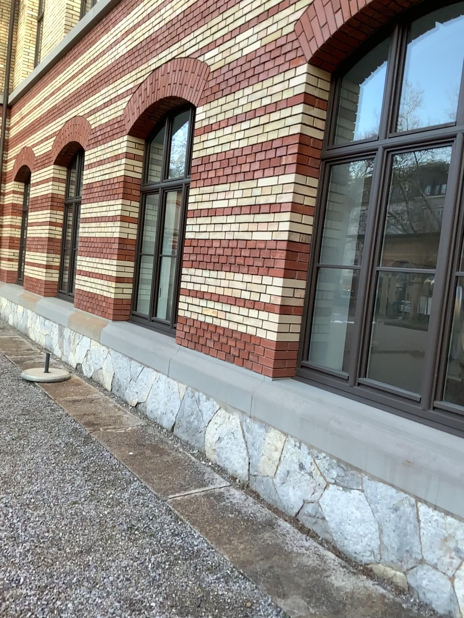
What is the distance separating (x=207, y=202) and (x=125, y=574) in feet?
10.4

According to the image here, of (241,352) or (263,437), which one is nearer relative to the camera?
(263,437)

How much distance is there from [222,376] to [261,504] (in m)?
1.08

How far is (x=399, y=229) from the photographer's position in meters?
3.39

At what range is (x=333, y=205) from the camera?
163 inches

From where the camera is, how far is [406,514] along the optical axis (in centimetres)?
272

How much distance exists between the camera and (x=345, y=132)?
13.7ft

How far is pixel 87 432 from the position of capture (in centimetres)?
477

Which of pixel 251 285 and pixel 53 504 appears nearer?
pixel 53 504

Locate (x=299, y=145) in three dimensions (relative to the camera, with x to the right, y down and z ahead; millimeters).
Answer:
(513, -1180, 3838)

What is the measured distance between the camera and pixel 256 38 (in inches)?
166

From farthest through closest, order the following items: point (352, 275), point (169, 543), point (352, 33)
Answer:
point (352, 275) > point (352, 33) > point (169, 543)

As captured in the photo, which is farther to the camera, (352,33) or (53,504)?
(352,33)

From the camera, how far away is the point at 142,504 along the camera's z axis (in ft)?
11.3

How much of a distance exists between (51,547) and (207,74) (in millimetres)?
4147

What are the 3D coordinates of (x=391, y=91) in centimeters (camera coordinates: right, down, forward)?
(106, -139, 339)

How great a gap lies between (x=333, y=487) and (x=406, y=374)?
84cm

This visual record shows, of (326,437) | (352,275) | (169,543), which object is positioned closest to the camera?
(169,543)

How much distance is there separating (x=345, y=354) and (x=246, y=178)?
1666 mm

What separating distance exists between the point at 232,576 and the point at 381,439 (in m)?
1.11

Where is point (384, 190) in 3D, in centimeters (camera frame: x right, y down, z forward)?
(103, -75, 344)

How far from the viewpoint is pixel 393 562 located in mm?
2775

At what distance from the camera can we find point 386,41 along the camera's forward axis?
359cm
